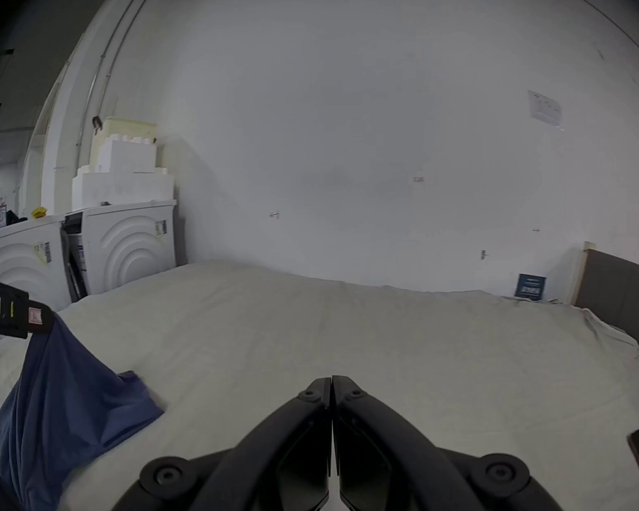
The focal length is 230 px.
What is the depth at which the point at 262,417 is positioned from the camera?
0.289m

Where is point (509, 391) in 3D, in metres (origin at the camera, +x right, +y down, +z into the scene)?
(0.366, 0.257, 0.299)

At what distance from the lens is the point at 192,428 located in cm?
24.7

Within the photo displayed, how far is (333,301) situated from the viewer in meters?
0.761

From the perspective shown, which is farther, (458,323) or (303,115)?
(303,115)

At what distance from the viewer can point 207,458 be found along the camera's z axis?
0.157 feet

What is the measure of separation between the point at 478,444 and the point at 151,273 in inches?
55.07

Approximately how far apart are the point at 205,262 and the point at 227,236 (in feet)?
0.598

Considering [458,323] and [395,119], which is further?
[395,119]

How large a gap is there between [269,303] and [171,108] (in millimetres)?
1518

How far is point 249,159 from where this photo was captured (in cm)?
110.8

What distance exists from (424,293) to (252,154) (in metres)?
1.034

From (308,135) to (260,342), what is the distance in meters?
0.910

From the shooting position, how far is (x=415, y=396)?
1.092 ft

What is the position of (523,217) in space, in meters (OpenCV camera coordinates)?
(0.916, -0.200, 0.791)

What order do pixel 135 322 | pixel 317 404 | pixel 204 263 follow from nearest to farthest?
pixel 317 404, pixel 135 322, pixel 204 263

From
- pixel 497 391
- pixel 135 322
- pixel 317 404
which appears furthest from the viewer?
pixel 135 322

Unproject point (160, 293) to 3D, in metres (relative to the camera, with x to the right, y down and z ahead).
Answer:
(-0.564, 0.122, 0.705)

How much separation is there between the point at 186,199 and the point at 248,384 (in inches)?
49.95

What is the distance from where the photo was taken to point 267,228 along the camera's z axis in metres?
1.145

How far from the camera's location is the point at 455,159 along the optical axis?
0.847 m

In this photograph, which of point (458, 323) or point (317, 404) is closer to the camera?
point (317, 404)

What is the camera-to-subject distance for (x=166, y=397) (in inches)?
11.54
